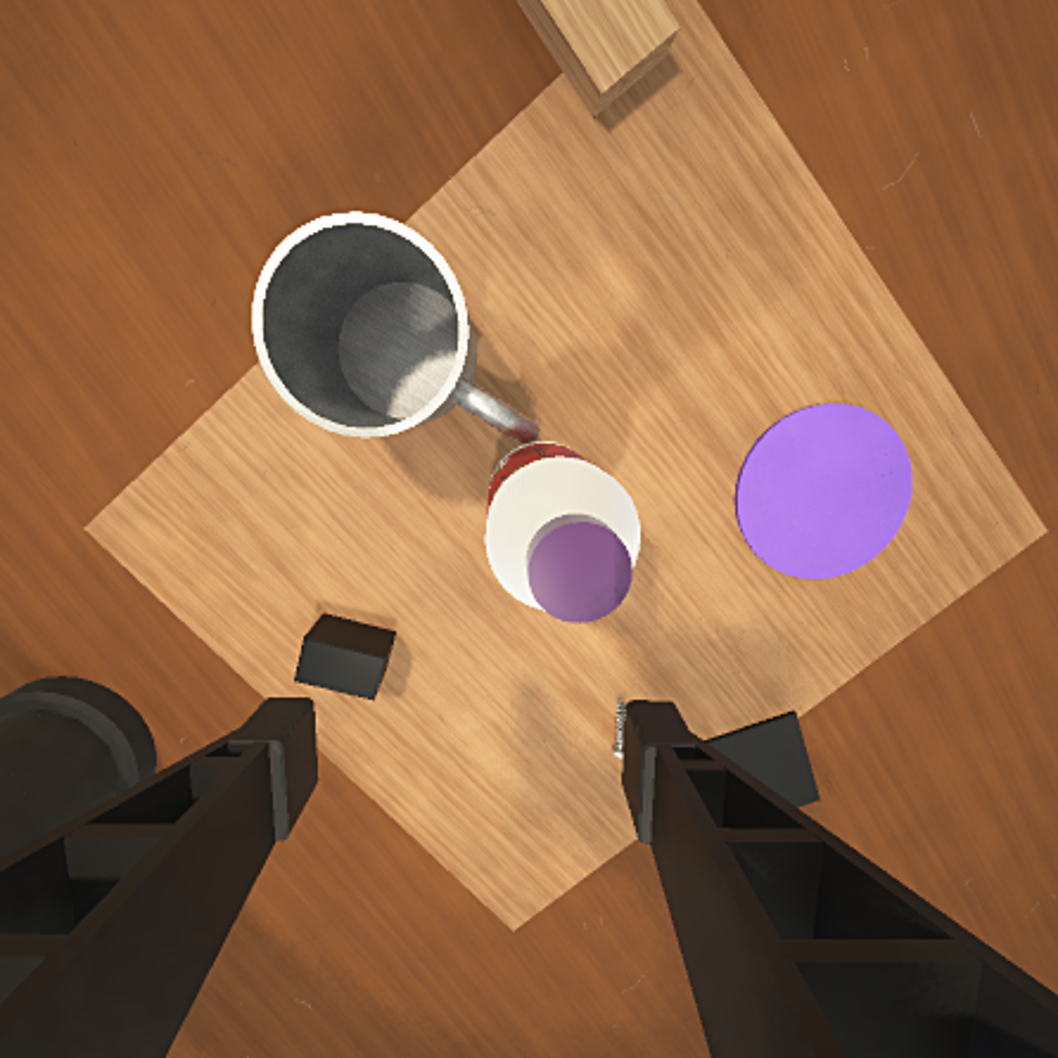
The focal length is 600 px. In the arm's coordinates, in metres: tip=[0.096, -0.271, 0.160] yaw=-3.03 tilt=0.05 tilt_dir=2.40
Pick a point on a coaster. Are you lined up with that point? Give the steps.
Coaster: at (824, 489)
Going straight down, the gripper lands at: (485, 532)
Offset right in the picture ≈ 0.176 m
Offset up in the picture ≈ 0.024 m
Picture right, in the arm's axes = (cos(yaw), sin(yaw)) = (cos(-3.03), sin(-3.03)) = (-0.994, -0.111)
Picture up, in the arm's axes = (-sin(yaw), cos(yaw)) = (0.111, -0.994)
Move = offset right · picture right + offset up · picture up = 0.176 · (-0.994, -0.111) + 0.024 · (0.111, -0.994) = (-0.172, -0.043) m
Target = tip + move = (0.096, -0.271) + (-0.172, -0.043) = (-0.076, -0.314) m
Distance to move = √((-0.172)² + (-0.043)²) = 0.177 m
Lined up (within 0.02 m)? 0.177 ≥ 0.02, so no
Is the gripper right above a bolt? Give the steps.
Bolt: at (617, 746)
Going straight down, the gripper lands at: (485, 532)
Offset right in the picture ≈ 0.074 m
Offset up in the picture ≈ -0.121 m
Picture right, in the arm's axes = (cos(yaw), sin(yaw)) = (cos(-3.03), sin(-3.03)) = (-0.994, -0.111)
Picture up, in the arm's axes = (-sin(yaw), cos(yaw)) = (0.111, -0.994)
Move = offset right · picture right + offset up · picture up = 0.074 · (-0.994, -0.111) + (-0.121) · (0.111, -0.994) = (-0.087, 0.112) m
Target = tip + move = (0.096, -0.271) + (-0.087, 0.112) = (0.009, -0.159) m
Distance to move = √((-0.087)² + 0.112²) = 0.142 m
Lined up (within 0.02 m)? 0.142 ≥ 0.02, so no
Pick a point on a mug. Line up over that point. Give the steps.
Mug: at (371, 330)
Going straight down, the gripper lands at: (485, 532)
Offset right in the picture ≈ -0.054 m
Offset up in the picture ≈ 0.100 m
Picture right, in the arm's axes = (cos(yaw), sin(yaw)) = (cos(-3.03), sin(-3.03)) = (-0.994, -0.111)
Picture up, in the arm's axes = (-sin(yaw), cos(yaw)) = (0.111, -0.994)
Move = offset right · picture right + offset up · picture up = -0.054 · (-0.994, -0.111) + 0.100 · (0.111, -0.994) = (0.065, -0.093) m
Target = tip + move = (0.096, -0.271) + (0.065, -0.093) = (0.161, -0.364) m
Distance to move = √(0.065² + (-0.093)²) = 0.113 m
Lined up to begin with (within 0.02 m)? 0.113 ≥ 0.02, so no
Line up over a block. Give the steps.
Block: at (345, 655)
Going straight down, the gripper lands at: (485, 532)
Offset right in the picture ≈ -0.067 m
Offset up in the picture ≈ -0.053 m
Picture right, in the arm's axes = (cos(yaw), sin(yaw)) = (cos(-3.03), sin(-3.03)) = (-0.994, -0.111)
Picture up, in the arm's axes = (-sin(yaw), cos(yaw)) = (0.111, -0.994)
Move = offset right · picture right + offset up · picture up = -0.067 · (-0.994, -0.111) + (-0.053) · (0.111, -0.994) = (0.061, 0.060) m
Target = tip + move = (0.096, -0.271) + (0.061, 0.060) = (0.157, -0.211) m
Distance to move = √(0.061² + 0.060²) = 0.086 m
Lined up to begin with (within 0.02 m)? 0.086 ≥ 0.02, so no
